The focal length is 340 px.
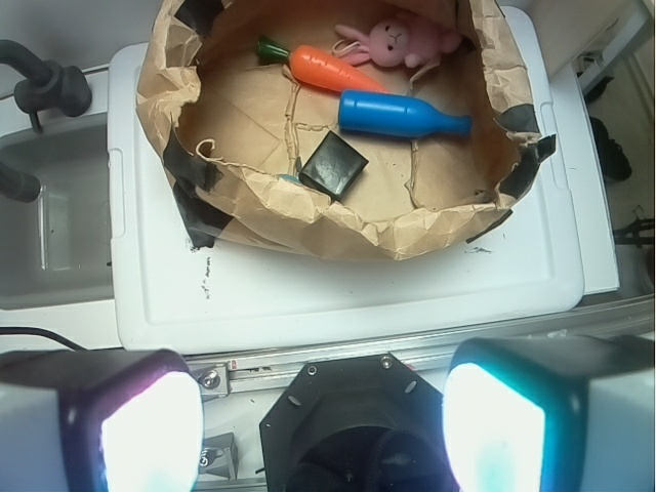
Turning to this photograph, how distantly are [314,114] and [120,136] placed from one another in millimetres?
180

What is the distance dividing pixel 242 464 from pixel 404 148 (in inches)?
12.04

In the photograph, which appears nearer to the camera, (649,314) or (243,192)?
(243,192)

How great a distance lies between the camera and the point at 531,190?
294 millimetres

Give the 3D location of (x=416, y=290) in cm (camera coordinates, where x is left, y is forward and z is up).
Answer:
(-8.9, 28.7, -3.4)

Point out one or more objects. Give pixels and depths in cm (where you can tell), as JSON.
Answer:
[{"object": "black octagonal plate", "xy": [349, 420]}, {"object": "white lid", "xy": [338, 287], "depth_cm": 28.7}]

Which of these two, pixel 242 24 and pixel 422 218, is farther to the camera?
pixel 242 24

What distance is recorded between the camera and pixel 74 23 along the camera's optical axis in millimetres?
279

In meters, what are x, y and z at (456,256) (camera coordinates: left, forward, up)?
(-0.125, 0.289, -0.005)

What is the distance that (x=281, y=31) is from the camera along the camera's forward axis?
29.3cm

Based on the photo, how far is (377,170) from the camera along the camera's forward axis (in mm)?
297

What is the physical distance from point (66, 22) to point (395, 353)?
415 millimetres

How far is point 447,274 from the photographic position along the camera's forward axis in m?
0.288

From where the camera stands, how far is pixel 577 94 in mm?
302

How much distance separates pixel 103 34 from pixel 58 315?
268 mm

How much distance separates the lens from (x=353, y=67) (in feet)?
0.945

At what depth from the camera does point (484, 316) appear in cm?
28.4
